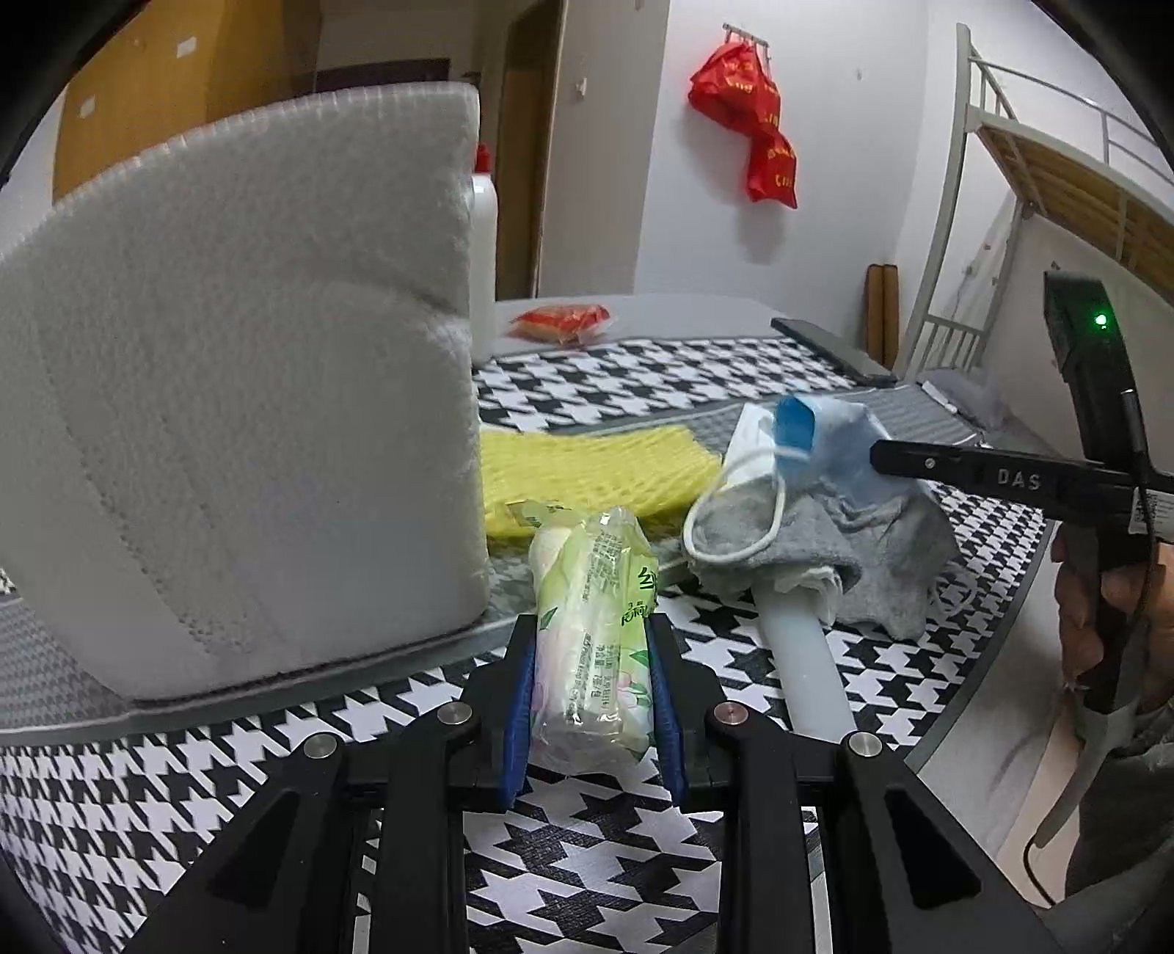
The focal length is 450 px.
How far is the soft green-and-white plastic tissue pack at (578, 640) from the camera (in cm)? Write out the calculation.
Actual size ≈ 2.6 cm
Edges: (536, 643), (646, 637)
Size in pixels = √((646 - 536)² + (643 - 637)²) = 110 px
Depth = focal length × actual size / size in pixels = 450 × 2.6 / 110 = 10.6 cm
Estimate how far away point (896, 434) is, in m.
0.316
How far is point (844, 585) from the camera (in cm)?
15.6
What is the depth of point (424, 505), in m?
0.107
